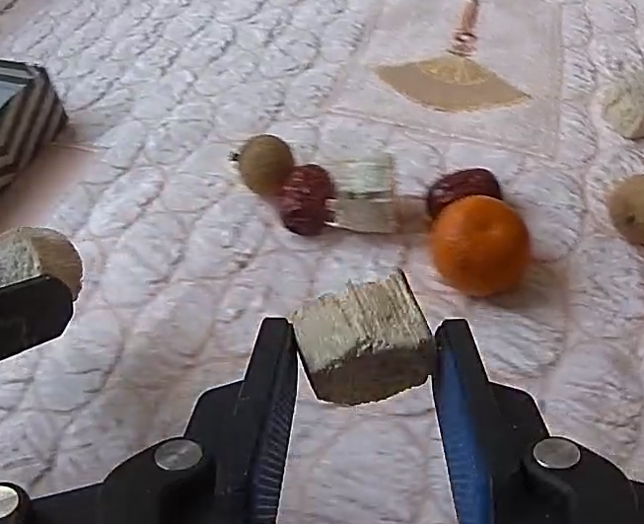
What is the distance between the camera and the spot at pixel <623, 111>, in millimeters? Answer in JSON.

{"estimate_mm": 225}

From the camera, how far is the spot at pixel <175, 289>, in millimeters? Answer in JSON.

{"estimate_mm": 220}

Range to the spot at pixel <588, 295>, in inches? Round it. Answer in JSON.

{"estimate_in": 7}

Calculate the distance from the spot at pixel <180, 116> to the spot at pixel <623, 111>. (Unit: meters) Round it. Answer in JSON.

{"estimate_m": 0.20}

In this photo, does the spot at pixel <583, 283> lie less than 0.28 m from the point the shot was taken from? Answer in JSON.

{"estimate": true}

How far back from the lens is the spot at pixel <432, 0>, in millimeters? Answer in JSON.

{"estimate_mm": 322}

